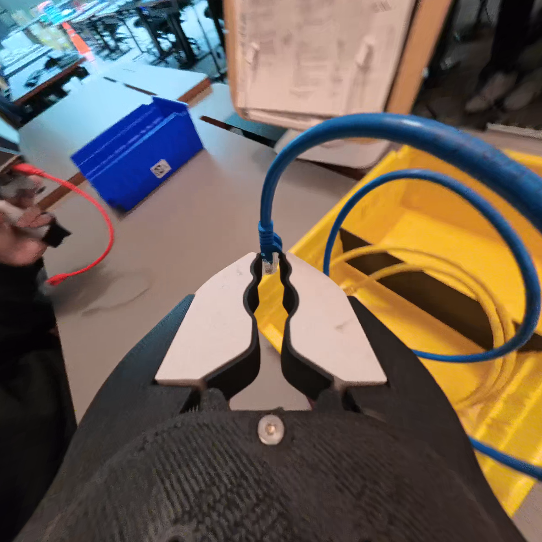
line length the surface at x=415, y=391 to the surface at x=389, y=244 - 29.8 cm
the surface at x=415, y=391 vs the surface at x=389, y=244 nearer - The surface at x=415, y=391
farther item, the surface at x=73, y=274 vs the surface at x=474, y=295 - The surface at x=73, y=274
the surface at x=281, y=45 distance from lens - 33.5 cm
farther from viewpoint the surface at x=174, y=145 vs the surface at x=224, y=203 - The surface at x=174, y=145
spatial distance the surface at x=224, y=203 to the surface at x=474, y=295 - 42.6 cm
